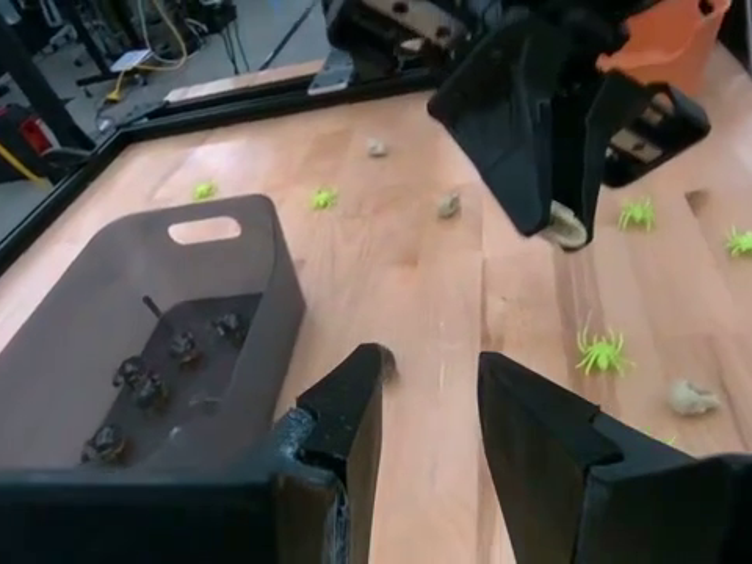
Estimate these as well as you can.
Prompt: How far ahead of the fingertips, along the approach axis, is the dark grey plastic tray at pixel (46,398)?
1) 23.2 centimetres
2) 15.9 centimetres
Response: 2

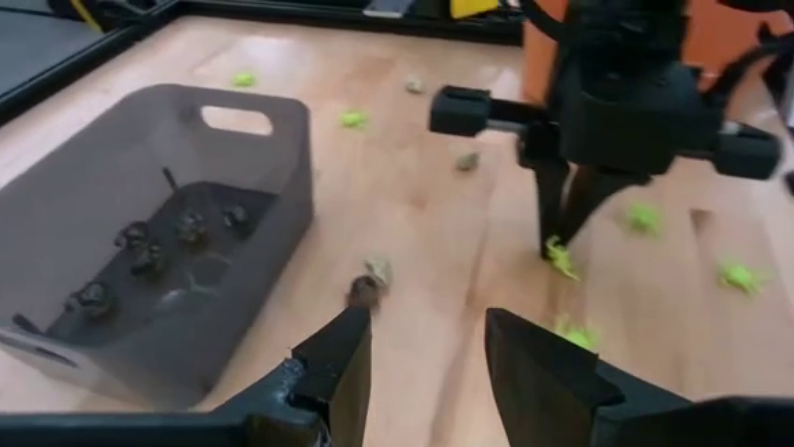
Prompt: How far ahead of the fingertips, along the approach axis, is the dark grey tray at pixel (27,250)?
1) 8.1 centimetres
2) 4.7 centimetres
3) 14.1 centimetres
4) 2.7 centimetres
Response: 3

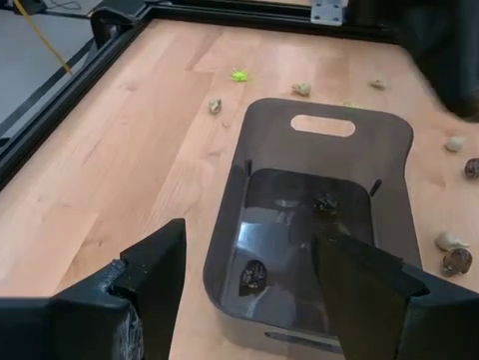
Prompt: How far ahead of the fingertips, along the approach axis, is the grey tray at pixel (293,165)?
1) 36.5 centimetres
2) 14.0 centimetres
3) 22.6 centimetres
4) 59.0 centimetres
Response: 3

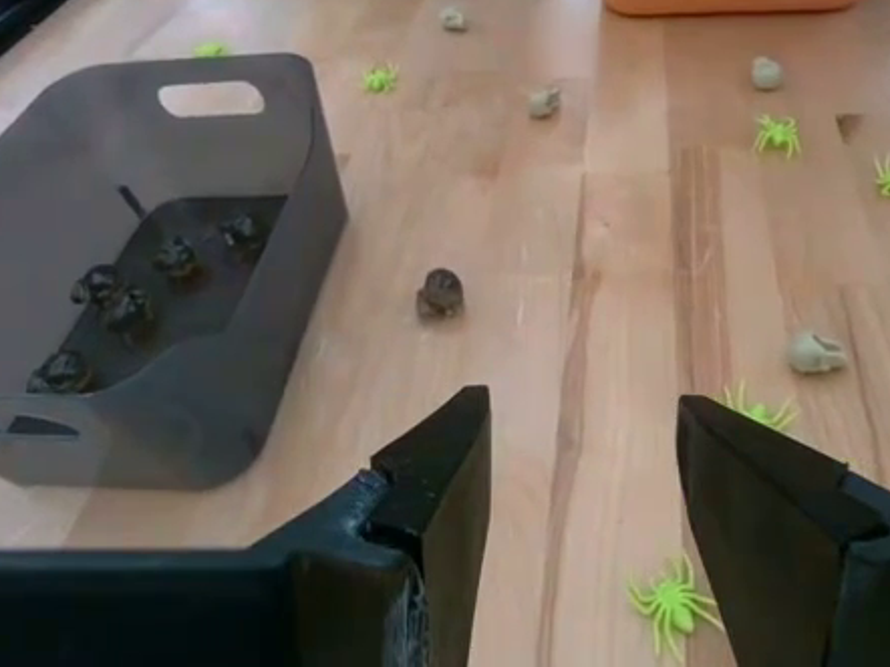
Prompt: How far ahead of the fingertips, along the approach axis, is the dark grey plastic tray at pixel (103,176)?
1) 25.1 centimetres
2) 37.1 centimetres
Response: 1

